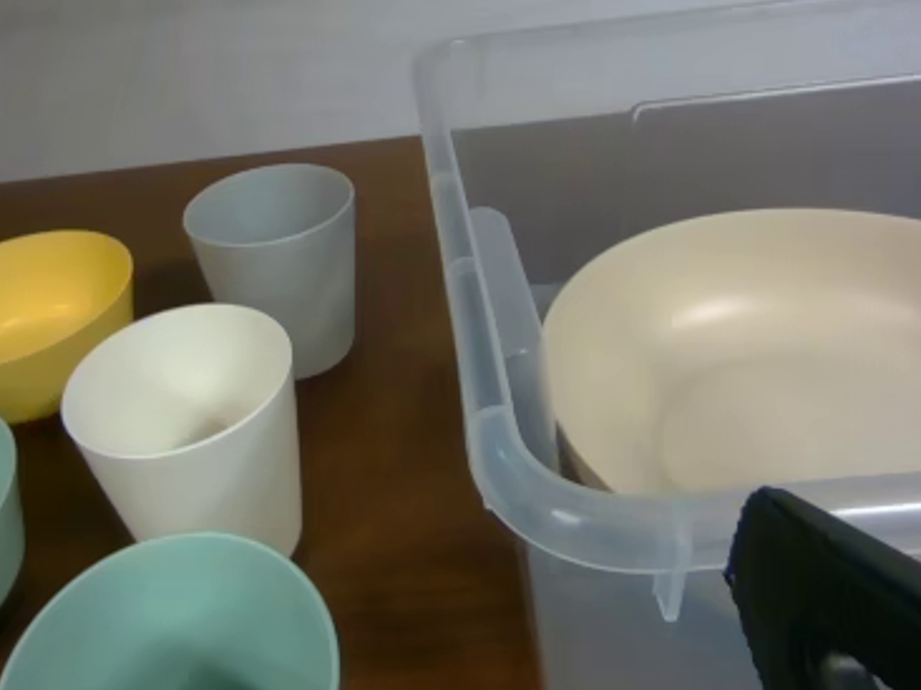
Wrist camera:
Q1. Nudging the cream-white cup near column 179, row 394 so it sits further from the image's vertical centre line means moving it which way, right or left?
A1. Left

Q2. If the centre marker had to be moved to sit on the cream-white cup near column 179, row 394, should the marker go left or right?
A2. Left

